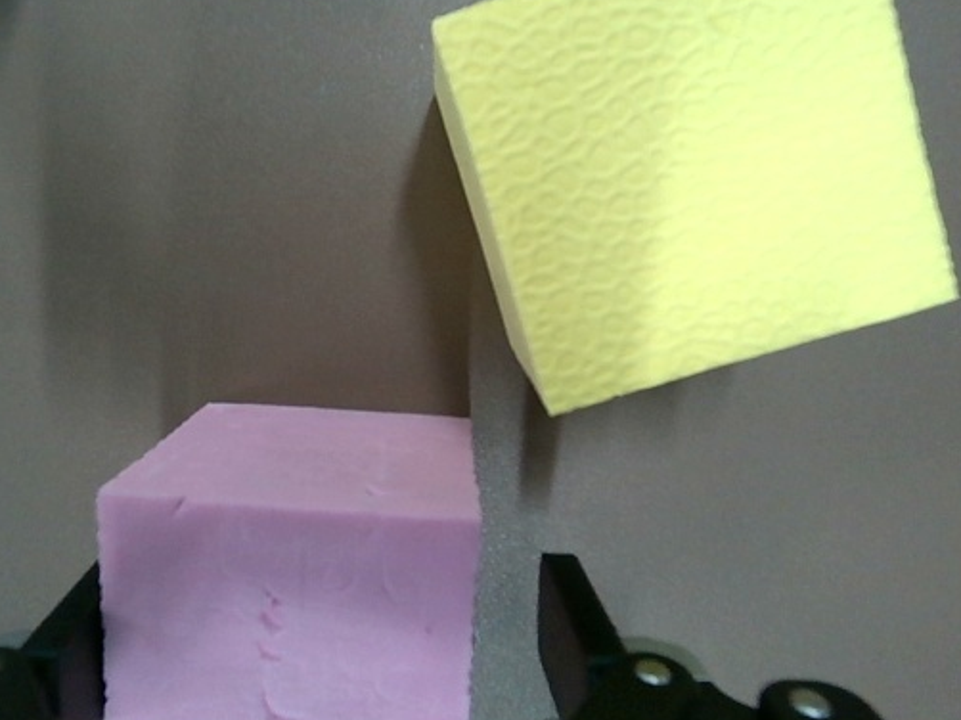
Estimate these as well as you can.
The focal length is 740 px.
**Question:** If I drag the yellow block at [680, 115] straight away from the pink block at [290, 550], which way does it move in the image, left or right?
a) left
b) right
**Answer:** b)

**Question:** Suppose the yellow block at [680, 115] is to be moved into the pink block at [290, 550]'s column of the photo. Is the needed shift toward the right?
a) yes
b) no
**Answer:** b)

